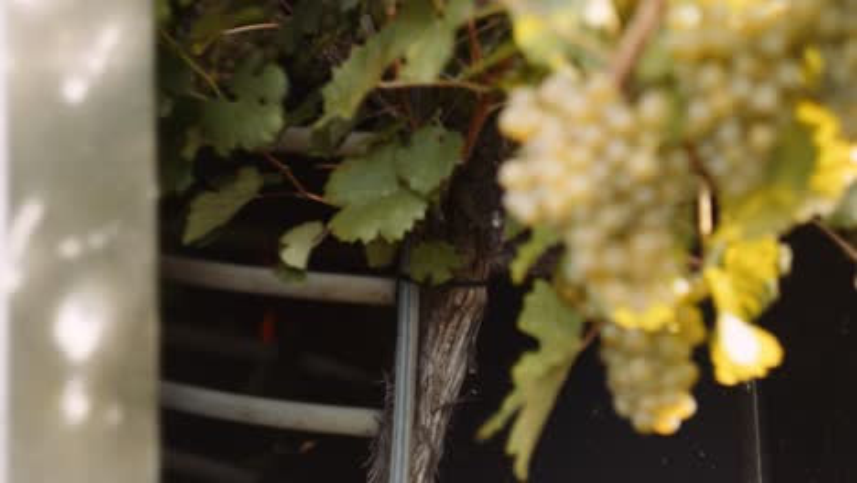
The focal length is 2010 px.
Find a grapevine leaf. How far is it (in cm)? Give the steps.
Pixel: (742, 308)
Opposite edges: (737, 383), (751, 240)
Size in pixels = √((751 - 737)² + (383 - 240)²) = 144 px
Actual size ≈ 9.0 cm
Distance = focal length × actual size / size in pixels = 2010 × 9.0 / 144 = 125.6 cm
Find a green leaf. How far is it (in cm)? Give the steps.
Pixel: (537, 372)
Opposite edges: (515, 472), (557, 295)
Size in pixels = √((557 - 515)² + (472 - 295)²) = 182 px
Actual size ≈ 11.9 cm
Distance = focal length × actual size / size in pixels = 2010 × 11.9 / 182 = 131.4 cm
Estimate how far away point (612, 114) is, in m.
1.122
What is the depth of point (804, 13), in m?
1.129
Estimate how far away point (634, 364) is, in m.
1.283
